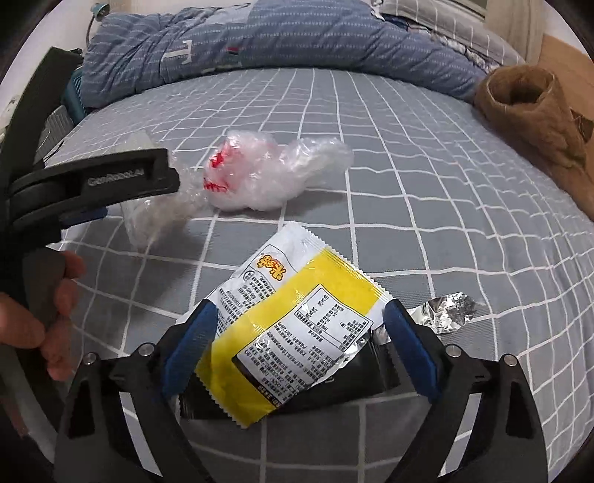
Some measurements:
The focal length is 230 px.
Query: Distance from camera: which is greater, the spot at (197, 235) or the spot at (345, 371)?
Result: The spot at (197, 235).
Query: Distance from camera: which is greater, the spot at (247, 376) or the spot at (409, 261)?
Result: The spot at (409, 261).
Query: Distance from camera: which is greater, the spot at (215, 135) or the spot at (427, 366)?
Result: The spot at (215, 135).
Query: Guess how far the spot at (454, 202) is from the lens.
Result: 17.7 cm.
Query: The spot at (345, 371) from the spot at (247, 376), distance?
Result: 4.8 cm.
